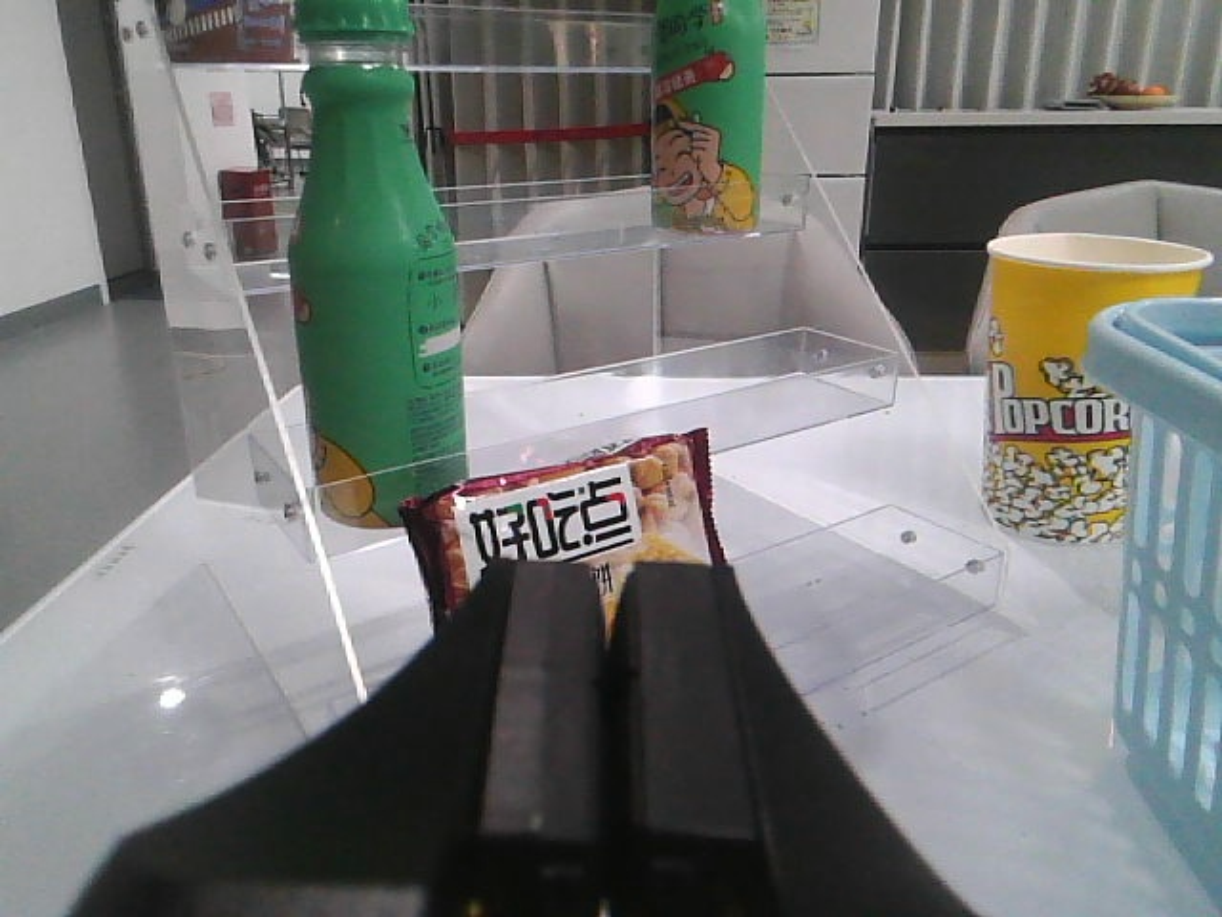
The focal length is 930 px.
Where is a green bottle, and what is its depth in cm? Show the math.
Position in the image: (375, 285)
Endpoints: (291, 267), (456, 254)
Size in pixels = sqrt((456 - 291)^2 + (267 - 254)^2) = 166 px
Real size: about 6.3 cm
Depth = focal length * real size / size in pixels = 930 * 6.3 / 166 = 35.3 cm
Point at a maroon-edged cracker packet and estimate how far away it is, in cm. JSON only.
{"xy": [571, 526], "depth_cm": 37.3}
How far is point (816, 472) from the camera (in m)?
0.70
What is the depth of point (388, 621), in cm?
51.1
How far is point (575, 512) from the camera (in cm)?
37.4
